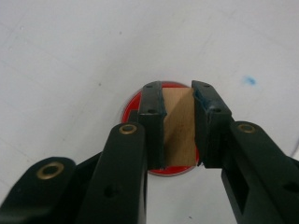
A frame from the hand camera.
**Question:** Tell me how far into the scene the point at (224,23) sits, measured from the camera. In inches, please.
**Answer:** Approx. 7.4 in

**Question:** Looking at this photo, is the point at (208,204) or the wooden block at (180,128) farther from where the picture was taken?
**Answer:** The point at (208,204)

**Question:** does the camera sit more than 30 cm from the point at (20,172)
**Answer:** Nope

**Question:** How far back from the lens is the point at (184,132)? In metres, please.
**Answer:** Approx. 0.091 m

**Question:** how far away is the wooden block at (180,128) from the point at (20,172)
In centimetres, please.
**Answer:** Approx. 17.1 cm

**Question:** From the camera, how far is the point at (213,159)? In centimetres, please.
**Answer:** Approx. 8.0 cm

